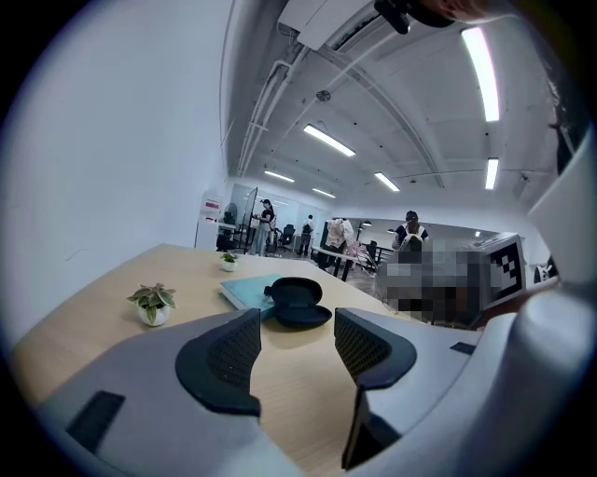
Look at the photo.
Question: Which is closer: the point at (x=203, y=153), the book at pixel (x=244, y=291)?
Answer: The book at pixel (x=244, y=291)

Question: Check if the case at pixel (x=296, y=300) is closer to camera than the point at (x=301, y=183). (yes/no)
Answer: Yes

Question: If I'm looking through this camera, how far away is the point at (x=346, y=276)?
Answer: 2.25 metres

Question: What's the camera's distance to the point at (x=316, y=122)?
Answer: 2.76 metres

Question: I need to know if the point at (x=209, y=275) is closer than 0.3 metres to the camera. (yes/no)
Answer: No

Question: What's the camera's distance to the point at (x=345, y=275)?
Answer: 2.25 metres

